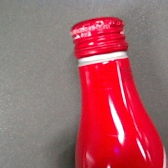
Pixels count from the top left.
Prompt: Camera distance of the red bottle near column 122, row 162?
Response: 10.7 cm

Prompt: Kindly provide the distance between the spot at column 48, row 60 and the red bottle near column 122, row 162.
Response: 8.3 cm

Prompt: What is the Euclidean distance between the spot at column 92, row 71 and the spot at column 112, row 2?
Response: 5.7 cm

Prompt: Give me the range from the camera to the spot at column 112, row 2.
Response: 15.4 cm

Prompt: Can you tell if the spot at column 92, row 71 is closer to the camera than the spot at column 27, row 147? (yes/no)
Response: yes

Prompt: How far away does the spot at column 17, row 144 sit from the point where this was shot?
Response: 16.7 cm

Prompt: the spot at column 109, row 84 vs the spot at column 42, row 20, which is further away
Response: the spot at column 42, row 20

Prompt: What's the depth to the spot at column 48, row 60?
Response: 16.1 cm

